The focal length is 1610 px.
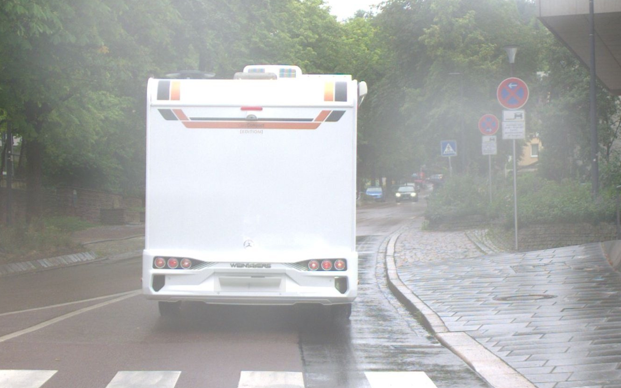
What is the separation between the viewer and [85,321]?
17889mm

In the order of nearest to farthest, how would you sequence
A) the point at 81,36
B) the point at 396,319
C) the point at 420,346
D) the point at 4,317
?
the point at 420,346
the point at 396,319
the point at 4,317
the point at 81,36

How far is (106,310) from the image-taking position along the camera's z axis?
63.3ft

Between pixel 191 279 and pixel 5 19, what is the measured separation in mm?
12172

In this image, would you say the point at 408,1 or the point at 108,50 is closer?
the point at 108,50

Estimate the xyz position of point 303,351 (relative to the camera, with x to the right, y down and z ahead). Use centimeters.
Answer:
(-6, 146, 1499)

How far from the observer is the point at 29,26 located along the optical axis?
1161 inches

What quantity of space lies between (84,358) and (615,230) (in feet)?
56.9

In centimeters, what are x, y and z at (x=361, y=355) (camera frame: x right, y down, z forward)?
(51, 163, 1631)

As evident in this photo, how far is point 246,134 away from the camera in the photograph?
16346 millimetres

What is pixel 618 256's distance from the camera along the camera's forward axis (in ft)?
83.4

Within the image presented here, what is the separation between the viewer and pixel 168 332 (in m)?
16.4

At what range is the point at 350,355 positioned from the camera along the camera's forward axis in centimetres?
1626

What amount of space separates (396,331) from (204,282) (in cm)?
217

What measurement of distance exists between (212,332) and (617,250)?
11.3 m

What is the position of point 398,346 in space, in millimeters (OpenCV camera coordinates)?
(874, 1508, 16003)

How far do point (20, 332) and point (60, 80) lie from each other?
60.2 ft

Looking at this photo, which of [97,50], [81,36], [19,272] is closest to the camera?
[81,36]

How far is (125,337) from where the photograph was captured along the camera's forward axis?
53.5 feet

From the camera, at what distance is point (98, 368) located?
43.8 ft

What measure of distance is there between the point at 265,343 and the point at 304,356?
5.61ft
